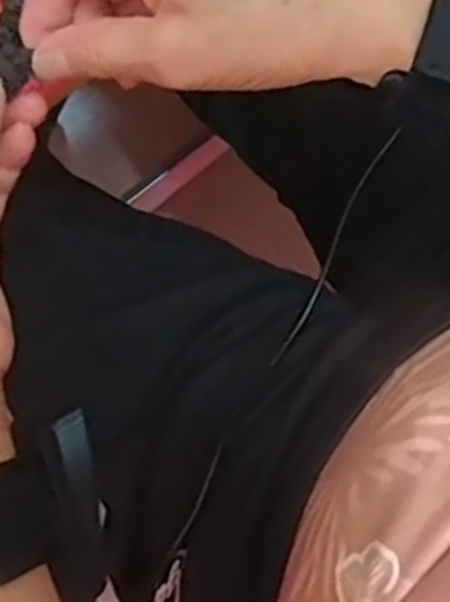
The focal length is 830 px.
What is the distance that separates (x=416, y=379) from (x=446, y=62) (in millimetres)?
127

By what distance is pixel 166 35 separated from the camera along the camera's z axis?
26.3 cm

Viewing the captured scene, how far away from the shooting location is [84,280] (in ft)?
1.495

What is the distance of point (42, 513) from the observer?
318 mm

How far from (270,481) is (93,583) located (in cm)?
9.4

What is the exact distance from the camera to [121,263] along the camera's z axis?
462mm

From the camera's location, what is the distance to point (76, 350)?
44.7cm

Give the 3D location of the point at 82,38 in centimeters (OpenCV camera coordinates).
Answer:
(-5.0, -9.1, 28.8)

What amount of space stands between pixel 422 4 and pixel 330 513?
0.197 m

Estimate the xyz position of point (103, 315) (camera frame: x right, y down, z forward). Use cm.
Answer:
(-6.3, 0.6, 45.1)

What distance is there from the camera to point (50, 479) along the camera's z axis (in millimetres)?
328

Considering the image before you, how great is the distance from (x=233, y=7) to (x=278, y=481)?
228mm

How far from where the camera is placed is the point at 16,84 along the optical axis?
1.025ft

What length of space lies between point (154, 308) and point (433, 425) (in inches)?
7.53

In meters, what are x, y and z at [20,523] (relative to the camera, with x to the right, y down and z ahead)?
(-0.069, 0.074, 0.309)

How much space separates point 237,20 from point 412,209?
0.698 feet

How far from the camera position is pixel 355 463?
1.090 feet

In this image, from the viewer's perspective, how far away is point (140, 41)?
0.269m
